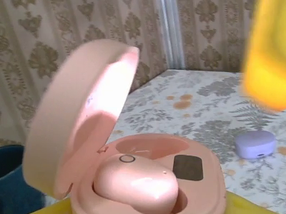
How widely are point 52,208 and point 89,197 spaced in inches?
0.75

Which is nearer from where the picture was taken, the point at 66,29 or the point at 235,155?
the point at 235,155

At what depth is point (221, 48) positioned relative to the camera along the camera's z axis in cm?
79.3

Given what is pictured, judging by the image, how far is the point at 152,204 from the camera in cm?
6.1

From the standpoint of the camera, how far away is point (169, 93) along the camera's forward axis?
695 millimetres

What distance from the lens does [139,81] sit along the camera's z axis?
0.792 m

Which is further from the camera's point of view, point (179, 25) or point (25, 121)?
point (179, 25)

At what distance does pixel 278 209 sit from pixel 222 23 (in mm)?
565

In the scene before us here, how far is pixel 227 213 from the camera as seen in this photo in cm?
7.0

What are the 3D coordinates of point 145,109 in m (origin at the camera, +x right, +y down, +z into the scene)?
(0.006, 0.006, 0.632)

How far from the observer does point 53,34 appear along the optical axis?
1.846 ft

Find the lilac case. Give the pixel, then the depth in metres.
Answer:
(256, 144), 0.399 metres

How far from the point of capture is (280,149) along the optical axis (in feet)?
1.357

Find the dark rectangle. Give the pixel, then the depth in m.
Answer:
(187,167), 0.077 m

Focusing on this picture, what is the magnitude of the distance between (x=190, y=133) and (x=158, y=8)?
46.4 cm

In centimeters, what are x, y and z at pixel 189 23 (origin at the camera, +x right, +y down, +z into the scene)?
(13.8, -24.5, 81.9)

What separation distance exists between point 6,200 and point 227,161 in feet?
0.991

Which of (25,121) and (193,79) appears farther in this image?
(193,79)

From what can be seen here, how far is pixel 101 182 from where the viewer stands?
0.064 m
